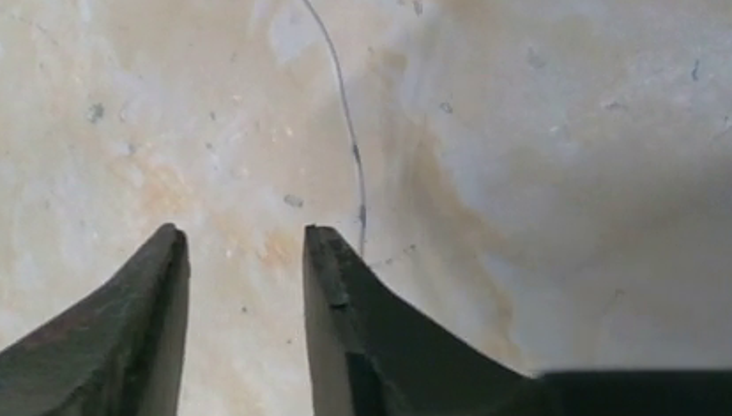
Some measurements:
the point at (725, 362) camera depth (centimeters): 14.0
measured depth of the point at (115, 376) (centimeters): 7.8
the point at (221, 289) depth estimate (centimeters): 21.2
depth of the point at (584, 261) (centimeters): 15.1
farther item, the point at (495, 71) vs the point at (290, 103): point at (290, 103)
measured distance the point at (290, 103) to the point at (725, 362) (centimeters): 10.5
the point at (568, 275) camera distance (centimeters): 15.3
